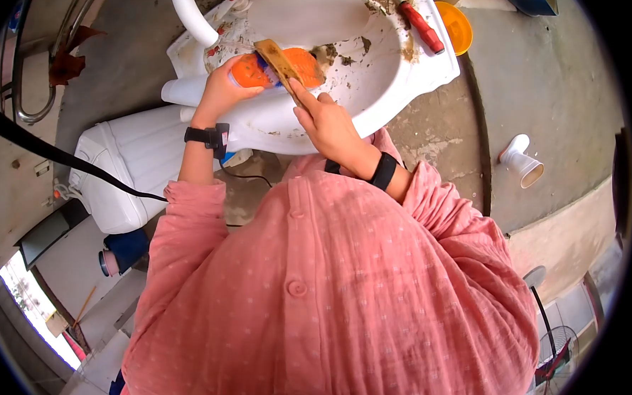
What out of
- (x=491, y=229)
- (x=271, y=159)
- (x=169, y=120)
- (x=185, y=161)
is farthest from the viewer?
(x=271, y=159)

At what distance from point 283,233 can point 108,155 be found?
29.72 inches

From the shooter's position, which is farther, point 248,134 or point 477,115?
point 477,115

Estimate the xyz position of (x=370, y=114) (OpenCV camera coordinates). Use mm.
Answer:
(111, -163, 403)

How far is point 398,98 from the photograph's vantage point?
1.231 ft

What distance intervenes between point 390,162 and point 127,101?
797 millimetres

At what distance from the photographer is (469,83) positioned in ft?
2.73

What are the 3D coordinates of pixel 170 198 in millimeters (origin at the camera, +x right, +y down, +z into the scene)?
(-224, 5, 284)

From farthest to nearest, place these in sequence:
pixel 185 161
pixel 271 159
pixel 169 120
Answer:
pixel 271 159 > pixel 169 120 > pixel 185 161

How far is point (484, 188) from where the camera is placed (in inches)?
43.08

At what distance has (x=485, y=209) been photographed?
1131 mm

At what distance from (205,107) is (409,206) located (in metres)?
0.35

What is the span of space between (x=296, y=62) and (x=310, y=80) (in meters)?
0.05

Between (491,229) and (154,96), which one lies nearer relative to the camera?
(491,229)

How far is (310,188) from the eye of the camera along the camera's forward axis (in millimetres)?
282

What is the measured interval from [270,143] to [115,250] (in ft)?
8.24

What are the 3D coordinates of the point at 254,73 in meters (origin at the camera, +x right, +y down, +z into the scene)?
(-0.097, -0.202, 0.304)

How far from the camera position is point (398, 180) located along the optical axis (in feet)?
0.94

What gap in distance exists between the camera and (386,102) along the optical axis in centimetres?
38.3

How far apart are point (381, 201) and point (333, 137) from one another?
11.3cm

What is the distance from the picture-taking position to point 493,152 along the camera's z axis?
90.9cm

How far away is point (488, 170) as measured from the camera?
3.203 feet
